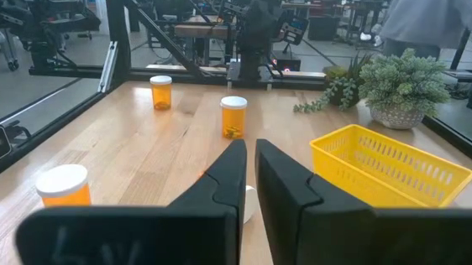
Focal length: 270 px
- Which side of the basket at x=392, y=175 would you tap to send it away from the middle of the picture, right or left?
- left
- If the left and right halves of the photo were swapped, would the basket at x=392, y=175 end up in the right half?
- no
